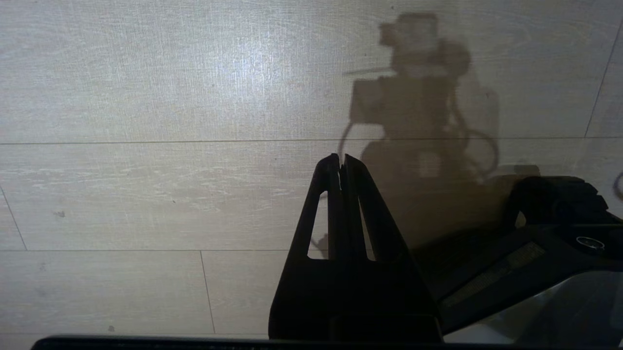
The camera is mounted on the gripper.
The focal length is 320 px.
Let me know whether pixel [439, 199] is farther from the camera than 900 mm. Write 1 for yes and 0 for no. Answer: 0
Let me know whether pixel [87, 43] is farther from the camera than 300 mm. Write 1 for yes and 0 for no. Answer: 1
Let me know whether pixel [92, 38] is farther from the camera than 190 mm. Write 1 for yes and 0 for no. Answer: 1
Let me know whether pixel [599, 83] is farther from the camera than 200 mm. Write 1 for yes and 0 for no. Answer: 1
Let me know whether pixel [57, 319] is farther from the camera than 400 mm. Write 1 for yes and 0 for no. Answer: 1
